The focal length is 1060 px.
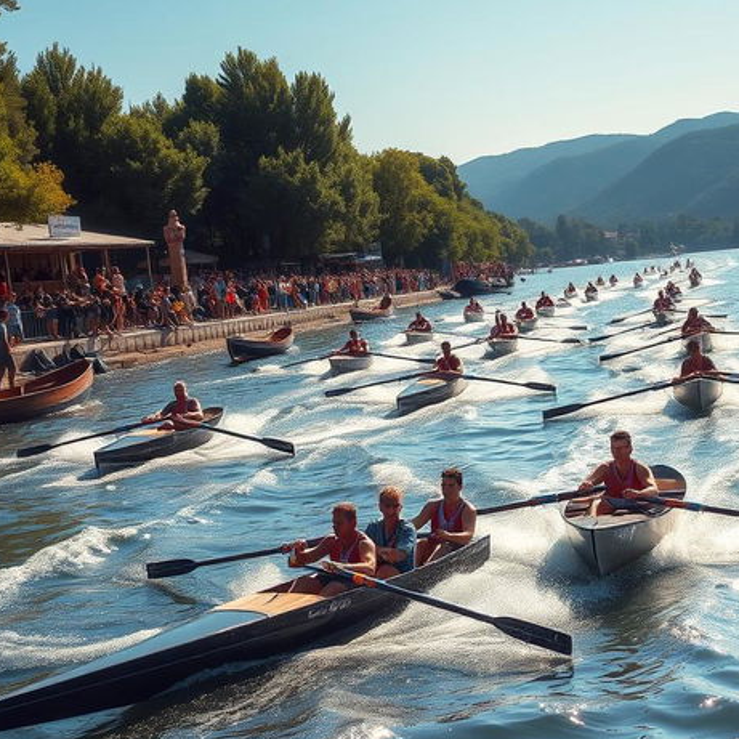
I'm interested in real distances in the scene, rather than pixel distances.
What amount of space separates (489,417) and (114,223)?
132ft

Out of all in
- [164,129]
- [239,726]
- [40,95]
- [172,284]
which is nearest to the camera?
[239,726]

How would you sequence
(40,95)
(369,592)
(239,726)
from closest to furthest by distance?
(239,726) < (369,592) < (40,95)

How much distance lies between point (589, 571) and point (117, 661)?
5359 millimetres

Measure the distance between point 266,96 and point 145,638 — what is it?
64667 millimetres

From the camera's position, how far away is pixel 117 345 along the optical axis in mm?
38614

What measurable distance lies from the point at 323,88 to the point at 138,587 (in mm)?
63814

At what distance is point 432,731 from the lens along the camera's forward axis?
818 centimetres

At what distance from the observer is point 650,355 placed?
3266 centimetres

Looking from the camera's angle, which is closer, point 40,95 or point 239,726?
point 239,726

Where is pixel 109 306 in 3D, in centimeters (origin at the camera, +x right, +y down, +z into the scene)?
(-967, -233, 4015)

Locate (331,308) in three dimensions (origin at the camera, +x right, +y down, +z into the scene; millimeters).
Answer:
(-2178, -3473, 60793)

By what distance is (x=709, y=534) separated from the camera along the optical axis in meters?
12.8

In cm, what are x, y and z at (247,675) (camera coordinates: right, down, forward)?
(-107, 271, 946)

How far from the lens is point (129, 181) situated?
5880 centimetres

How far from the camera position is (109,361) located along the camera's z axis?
3686cm

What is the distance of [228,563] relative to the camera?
44.1 feet

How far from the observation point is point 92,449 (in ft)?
71.0

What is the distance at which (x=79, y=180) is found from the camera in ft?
195

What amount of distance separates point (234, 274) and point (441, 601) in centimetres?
5649

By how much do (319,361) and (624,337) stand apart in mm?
12143

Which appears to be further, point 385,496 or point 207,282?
point 207,282
